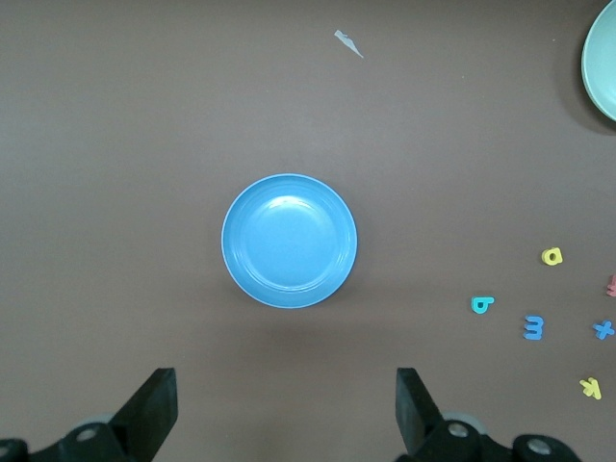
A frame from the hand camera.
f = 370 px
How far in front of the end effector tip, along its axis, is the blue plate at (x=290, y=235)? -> 40.0 centimeters
